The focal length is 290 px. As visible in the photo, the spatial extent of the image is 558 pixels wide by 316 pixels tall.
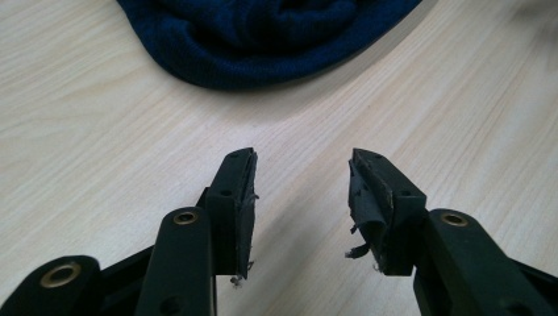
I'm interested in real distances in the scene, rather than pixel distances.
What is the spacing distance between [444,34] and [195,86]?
0.172 m

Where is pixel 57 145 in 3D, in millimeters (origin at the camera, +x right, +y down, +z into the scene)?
(-110, -6, 141)

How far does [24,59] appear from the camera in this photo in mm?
167

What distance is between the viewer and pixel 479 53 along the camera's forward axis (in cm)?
19.0

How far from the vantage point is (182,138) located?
14.7 cm

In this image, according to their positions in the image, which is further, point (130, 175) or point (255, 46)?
point (255, 46)

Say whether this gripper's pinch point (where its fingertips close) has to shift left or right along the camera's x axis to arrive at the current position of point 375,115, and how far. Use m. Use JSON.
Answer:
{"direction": "right", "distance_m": 0.044}

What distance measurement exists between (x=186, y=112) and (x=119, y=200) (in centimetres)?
5.6

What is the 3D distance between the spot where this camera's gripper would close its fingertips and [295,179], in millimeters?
26

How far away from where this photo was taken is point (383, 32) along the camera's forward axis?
7.06 inches

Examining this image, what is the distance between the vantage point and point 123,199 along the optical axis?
0.129m

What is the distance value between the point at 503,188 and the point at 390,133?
6.0cm

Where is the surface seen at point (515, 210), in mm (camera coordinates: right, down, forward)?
(114, 25, 136)

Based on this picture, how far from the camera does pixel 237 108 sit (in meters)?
0.158

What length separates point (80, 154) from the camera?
13.9 cm

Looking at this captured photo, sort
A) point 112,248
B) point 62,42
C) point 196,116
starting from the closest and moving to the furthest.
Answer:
1. point 112,248
2. point 196,116
3. point 62,42

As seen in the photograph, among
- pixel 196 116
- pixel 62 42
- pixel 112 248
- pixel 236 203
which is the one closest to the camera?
pixel 236 203

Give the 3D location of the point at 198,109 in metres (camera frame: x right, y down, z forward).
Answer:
(-0.044, -0.026, 0.156)

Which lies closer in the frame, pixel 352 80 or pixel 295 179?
pixel 295 179

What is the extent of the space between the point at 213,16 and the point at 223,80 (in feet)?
0.124

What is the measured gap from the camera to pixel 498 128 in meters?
0.159

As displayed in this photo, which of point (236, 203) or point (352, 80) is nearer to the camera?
point (236, 203)

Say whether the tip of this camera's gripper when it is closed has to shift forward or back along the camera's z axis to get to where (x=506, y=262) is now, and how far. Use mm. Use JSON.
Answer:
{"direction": "back", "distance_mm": 59}

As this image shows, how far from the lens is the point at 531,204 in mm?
137

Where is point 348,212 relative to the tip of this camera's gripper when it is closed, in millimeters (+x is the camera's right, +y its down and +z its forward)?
(22, 19, 19)

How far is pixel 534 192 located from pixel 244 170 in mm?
149
